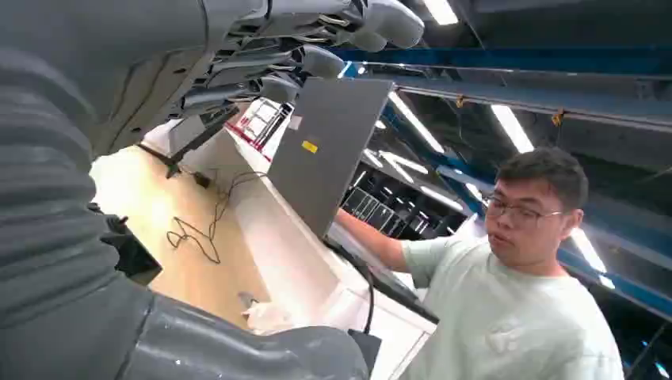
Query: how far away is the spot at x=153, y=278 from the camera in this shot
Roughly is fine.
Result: 2 feet
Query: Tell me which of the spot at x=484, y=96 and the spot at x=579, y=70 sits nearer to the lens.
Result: The spot at x=579, y=70
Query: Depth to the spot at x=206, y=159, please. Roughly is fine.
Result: 5 feet
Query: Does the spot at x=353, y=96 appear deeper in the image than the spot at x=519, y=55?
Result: No
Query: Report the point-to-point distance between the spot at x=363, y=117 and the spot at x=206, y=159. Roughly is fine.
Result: 4 feet
